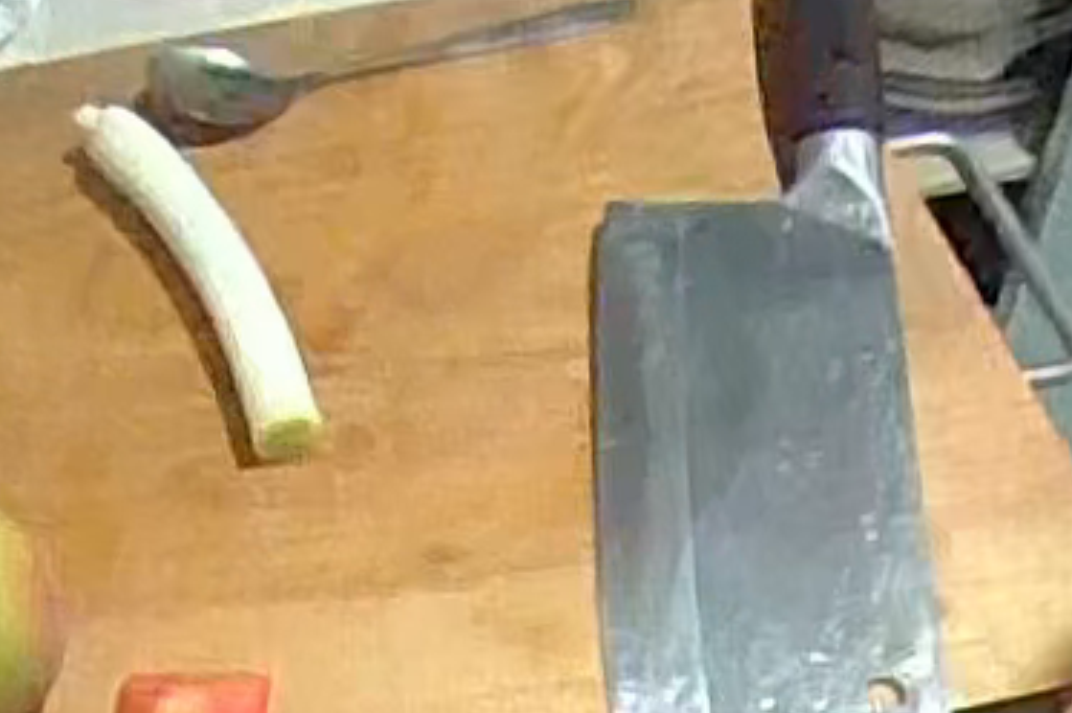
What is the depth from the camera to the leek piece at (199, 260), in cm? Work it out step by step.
Edges: (111, 104), (309, 449)
Actual size across the line of sight ≈ 12.0 cm
Apparent size = √((309 − 111)² + (449 − 104)²) = 398 px
Focal length ≈ 1820 px
Distance from the camera = focal length × actual size / apparent size = 1820 × 12.0 / 398 = 54.9 cm
